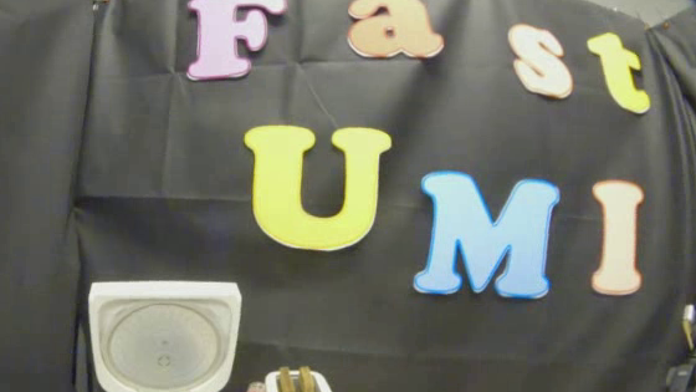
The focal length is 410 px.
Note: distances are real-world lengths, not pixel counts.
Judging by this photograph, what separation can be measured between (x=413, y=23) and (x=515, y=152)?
45.7 centimetres

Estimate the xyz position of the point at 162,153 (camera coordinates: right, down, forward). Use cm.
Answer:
(-50.1, -14.4, 100.5)

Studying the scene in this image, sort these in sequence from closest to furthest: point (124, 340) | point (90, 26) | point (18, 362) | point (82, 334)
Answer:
1. point (124, 340)
2. point (18, 362)
3. point (82, 334)
4. point (90, 26)

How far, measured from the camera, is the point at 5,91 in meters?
0.705

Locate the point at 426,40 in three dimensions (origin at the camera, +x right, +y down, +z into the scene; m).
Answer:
(0.252, -0.470, 1.001)

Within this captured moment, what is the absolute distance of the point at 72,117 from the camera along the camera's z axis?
0.964 metres

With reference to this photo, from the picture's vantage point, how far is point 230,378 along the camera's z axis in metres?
0.941

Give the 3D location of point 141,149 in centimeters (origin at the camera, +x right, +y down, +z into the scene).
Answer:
(-57.1, -16.3, 100.7)

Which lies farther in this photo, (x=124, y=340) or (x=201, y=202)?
(x=201, y=202)

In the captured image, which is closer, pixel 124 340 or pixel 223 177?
pixel 124 340

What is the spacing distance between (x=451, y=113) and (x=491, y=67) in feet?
0.678

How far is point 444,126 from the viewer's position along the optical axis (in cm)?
96.8

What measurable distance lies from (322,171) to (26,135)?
2.588 ft

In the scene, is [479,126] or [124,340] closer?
[124,340]

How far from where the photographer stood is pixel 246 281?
3.152 ft

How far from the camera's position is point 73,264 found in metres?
0.930

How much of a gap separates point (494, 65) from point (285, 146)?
2.070 ft

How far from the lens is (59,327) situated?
83.4 cm

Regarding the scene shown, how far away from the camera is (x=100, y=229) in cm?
96.4

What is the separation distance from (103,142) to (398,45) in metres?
0.904

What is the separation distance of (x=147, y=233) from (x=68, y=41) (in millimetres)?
760

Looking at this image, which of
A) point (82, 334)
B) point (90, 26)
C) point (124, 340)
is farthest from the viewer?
point (90, 26)

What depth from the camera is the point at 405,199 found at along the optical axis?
0.958m
